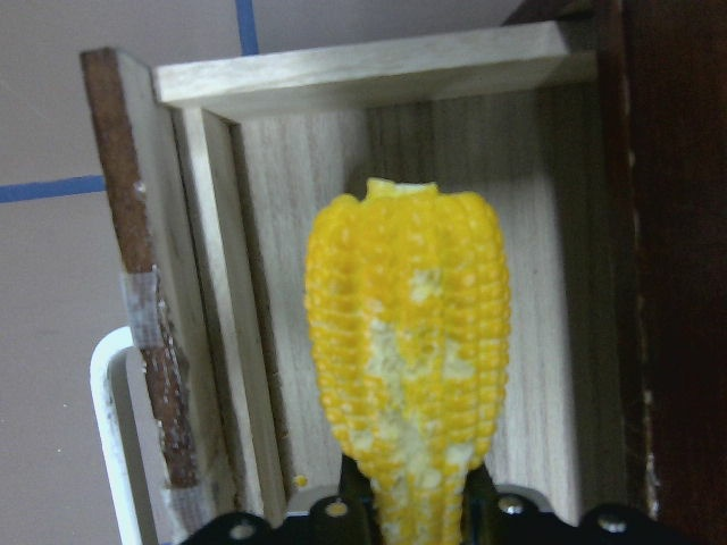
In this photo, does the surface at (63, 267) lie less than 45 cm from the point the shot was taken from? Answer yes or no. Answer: yes
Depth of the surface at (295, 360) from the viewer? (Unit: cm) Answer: 20.9
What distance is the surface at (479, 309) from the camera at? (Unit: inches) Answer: 5.0
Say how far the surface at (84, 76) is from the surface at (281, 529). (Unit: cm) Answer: 11.2
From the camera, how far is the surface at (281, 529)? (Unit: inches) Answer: 4.5
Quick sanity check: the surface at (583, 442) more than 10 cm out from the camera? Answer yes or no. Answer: yes
